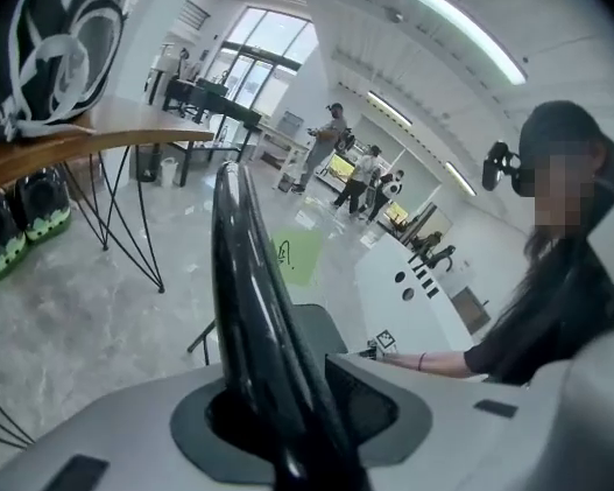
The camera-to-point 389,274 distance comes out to 146 cm.
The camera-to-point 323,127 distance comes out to 277 cm.
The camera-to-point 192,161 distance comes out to 190 cm.
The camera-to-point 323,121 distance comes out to 464 cm.
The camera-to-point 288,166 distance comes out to 263 cm.
